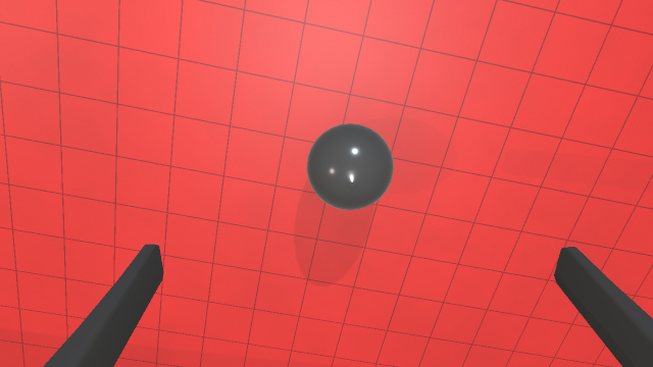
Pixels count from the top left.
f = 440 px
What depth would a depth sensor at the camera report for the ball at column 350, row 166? Somewhere near 18 cm.
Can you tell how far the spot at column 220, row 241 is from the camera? Looks like 24 cm.
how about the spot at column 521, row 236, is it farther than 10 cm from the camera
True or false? True.
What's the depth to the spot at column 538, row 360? I'd say 27 cm.
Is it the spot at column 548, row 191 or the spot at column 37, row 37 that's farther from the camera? The more distant is the spot at column 548, row 191.
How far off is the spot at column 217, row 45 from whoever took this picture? The spot at column 217, row 45 sits about 20 cm away.
